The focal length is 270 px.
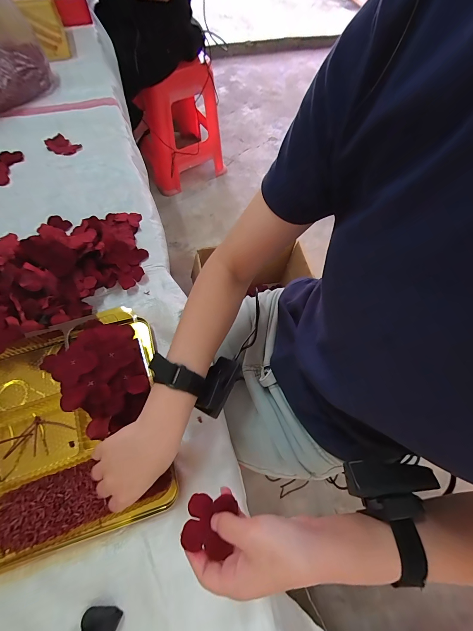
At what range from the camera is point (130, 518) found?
1.044 ft

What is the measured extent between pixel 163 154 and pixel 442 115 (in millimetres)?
1460

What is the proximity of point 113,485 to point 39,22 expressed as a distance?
3.567ft

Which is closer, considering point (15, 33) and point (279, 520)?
point (279, 520)

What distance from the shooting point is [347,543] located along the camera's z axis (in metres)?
0.214

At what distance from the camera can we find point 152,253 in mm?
493

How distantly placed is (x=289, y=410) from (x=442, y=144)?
330 mm

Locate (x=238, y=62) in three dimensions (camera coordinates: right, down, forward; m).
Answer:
(0.016, -1.821, 1.915)

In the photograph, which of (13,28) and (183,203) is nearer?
(13,28)

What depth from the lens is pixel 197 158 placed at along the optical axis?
1.294 meters

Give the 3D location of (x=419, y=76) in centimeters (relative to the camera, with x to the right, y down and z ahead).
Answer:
(9.1, -11.9, 13.2)

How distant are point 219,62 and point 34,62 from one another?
1.698m

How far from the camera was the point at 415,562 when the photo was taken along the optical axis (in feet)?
0.717

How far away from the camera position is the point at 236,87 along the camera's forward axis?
183.6 cm

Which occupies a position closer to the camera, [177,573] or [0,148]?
[177,573]

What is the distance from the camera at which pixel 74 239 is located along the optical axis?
0.431m

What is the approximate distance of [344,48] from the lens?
0.163 metres

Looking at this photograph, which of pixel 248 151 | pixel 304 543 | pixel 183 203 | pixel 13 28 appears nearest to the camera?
pixel 304 543

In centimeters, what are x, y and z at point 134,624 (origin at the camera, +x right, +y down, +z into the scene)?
(-10.9, 33.2, 28.6)

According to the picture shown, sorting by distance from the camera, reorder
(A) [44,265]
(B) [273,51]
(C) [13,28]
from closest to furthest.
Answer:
(A) [44,265]
(C) [13,28]
(B) [273,51]

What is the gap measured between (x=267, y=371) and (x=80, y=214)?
0.464 m

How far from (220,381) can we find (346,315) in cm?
16.0

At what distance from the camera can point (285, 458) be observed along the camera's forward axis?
15.06 inches
